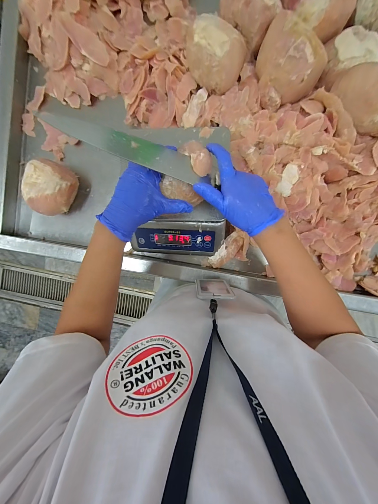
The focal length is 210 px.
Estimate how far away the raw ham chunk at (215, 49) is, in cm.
42.1
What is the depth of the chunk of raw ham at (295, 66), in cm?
40.9
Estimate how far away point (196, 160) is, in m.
0.31
